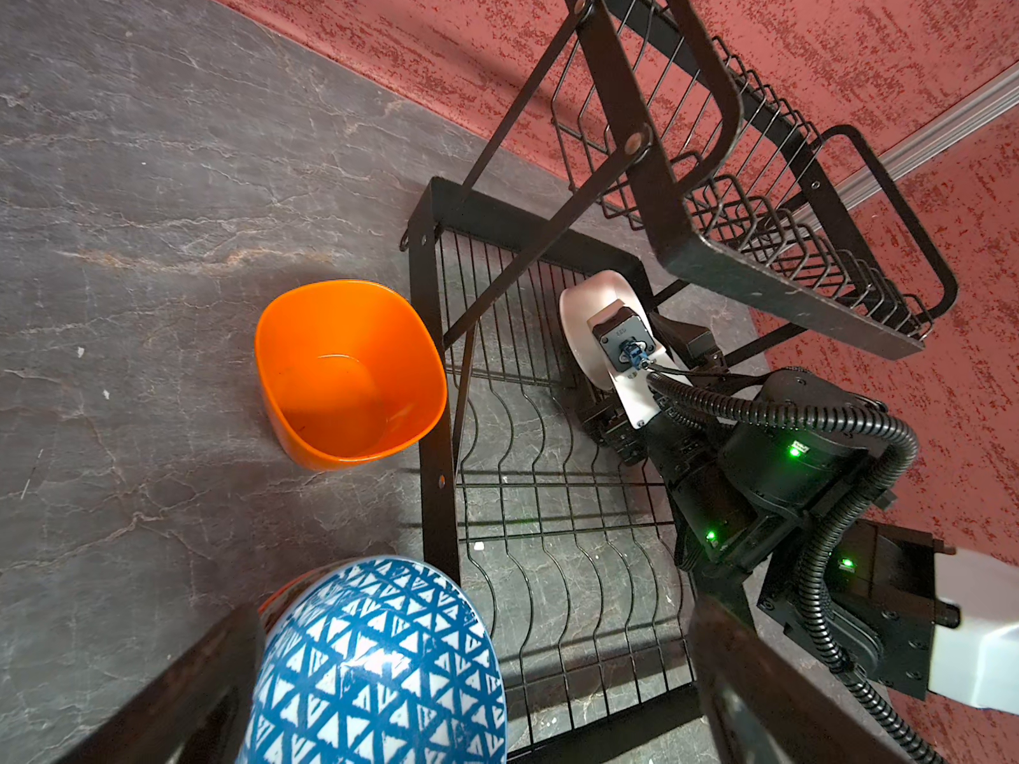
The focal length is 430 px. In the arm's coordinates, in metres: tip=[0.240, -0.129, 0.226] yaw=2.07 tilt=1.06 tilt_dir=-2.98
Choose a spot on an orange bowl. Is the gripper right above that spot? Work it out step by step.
Orange bowl: pixel (347, 356)
Spot straight below the gripper: (329, 627)
Gap right in the picture ~ 0.005 m
Gap up in the picture ~ 0.176 m
Picture right, in the arm's axes = (cos(yaw), sin(yaw)) = (cos(2.07), sin(2.07)) = (-0.479, 0.878)
Picture up, in the arm's axes = (-sin(yaw), cos(yaw)) = (-0.878, -0.479)
Move = gap right * picture right + gap up * picture up = 0.005 * (-0.479, 0.878) + 0.176 * (-0.878, -0.479) = (-0.157, -0.080) m
New position = tip + move = (0.240, -0.129) + (-0.157, -0.080) = (0.083, -0.209) m
Distance to move = sqrt((-0.157)**2 + (-0.080)**2) = 0.176 m
Lined up (within 0.02 m)? 0.176 >= 0.02, so no
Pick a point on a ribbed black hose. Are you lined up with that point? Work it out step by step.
Ribbed black hose: pixel (856, 420)
Spot straight below the gripper: (329, 627)
Gap right in the picture ~ 0.215 m
Gap up in the picture ~ 0.085 m
Picture right, in the arm's axes = (cos(yaw), sin(yaw)) = (cos(2.07), sin(2.07)) = (-0.479, 0.878)
Picture up, in the arm's axes = (-sin(yaw), cos(yaw)) = (-0.878, -0.479)
Move = gap right * picture right + gap up * picture up = 0.215 * (-0.479, 0.878) + 0.085 * (-0.878, -0.479) = (-0.178, 0.148) m
New position = tip + move = (0.240, -0.129) + (-0.178, 0.148) = (0.062, 0.019) m
Distance to move = sqrt((-0.178)**2 + 0.148**2) = 0.231 m
Lined up (within 0.02 m)? 0.231 >= 0.02, so no
